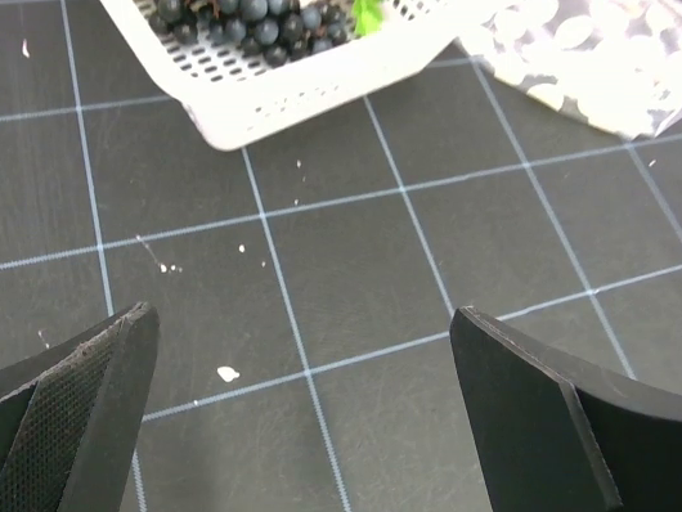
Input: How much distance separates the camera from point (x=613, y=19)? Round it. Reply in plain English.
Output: It's roughly 19 in from the lens.
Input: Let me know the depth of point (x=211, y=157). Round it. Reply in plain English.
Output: I'd say 14 in.
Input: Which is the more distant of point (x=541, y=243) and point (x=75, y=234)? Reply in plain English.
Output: I'd go with point (x=541, y=243).
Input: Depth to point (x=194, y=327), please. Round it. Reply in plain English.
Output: 12 in.
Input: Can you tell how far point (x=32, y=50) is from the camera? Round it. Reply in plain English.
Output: About 14 in.
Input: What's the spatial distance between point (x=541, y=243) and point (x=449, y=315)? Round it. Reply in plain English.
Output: Approximately 4 in.
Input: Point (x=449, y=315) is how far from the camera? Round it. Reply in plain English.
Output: It's about 13 in away.
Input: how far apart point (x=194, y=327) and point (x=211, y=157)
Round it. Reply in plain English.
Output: Roughly 5 in.
